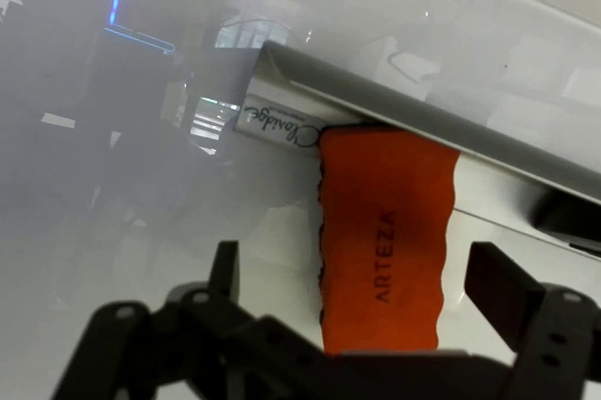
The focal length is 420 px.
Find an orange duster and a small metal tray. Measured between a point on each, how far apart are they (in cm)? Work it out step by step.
Orange duster: at (387, 230), depth ≈ 18.0 cm
Small metal tray: at (361, 95), depth ≈ 13.6 cm
Gap in the image plane ≈ 5.0 cm
Depth gap = 18.0 - 13.6 = 4.4 cm
Straight-line distance = sqrt(gap in the image plane^2 + depth gap^2) = sqrt(5.0^2 + 4.4^2) = 6.7 cm
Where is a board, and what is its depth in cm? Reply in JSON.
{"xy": [159, 201], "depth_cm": 20.5}
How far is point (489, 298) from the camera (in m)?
0.143
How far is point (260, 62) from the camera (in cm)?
17.2
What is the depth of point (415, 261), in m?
0.185
